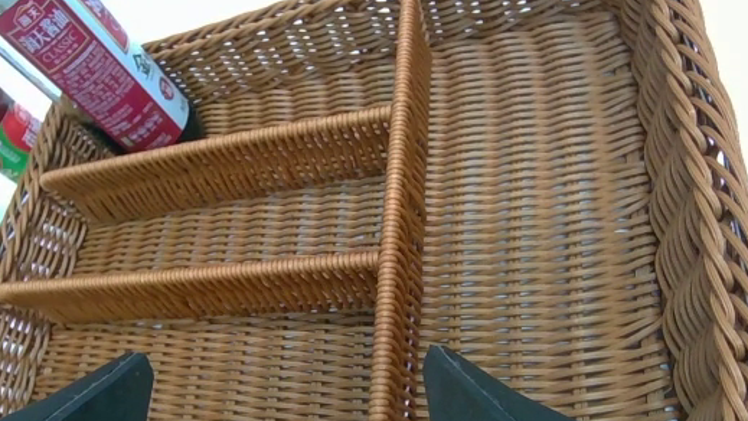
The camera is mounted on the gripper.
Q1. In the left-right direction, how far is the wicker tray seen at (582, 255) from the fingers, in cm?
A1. 13.6 centimeters right.

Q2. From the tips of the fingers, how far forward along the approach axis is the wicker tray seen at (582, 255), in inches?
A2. 4.0 inches.

